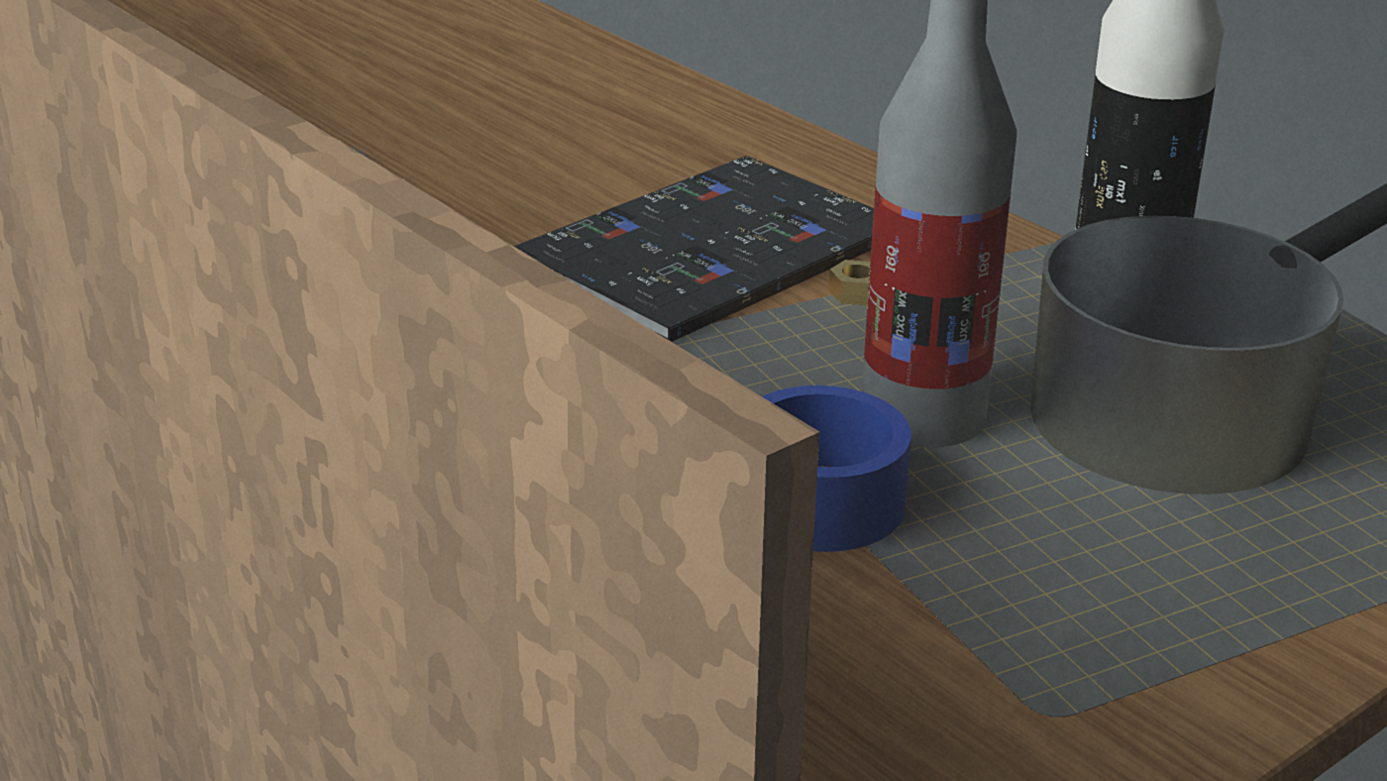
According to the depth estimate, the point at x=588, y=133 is 5 ft from the camera.
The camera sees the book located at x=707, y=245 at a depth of 4 ft.
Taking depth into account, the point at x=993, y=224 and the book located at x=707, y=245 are 1 ft apart.
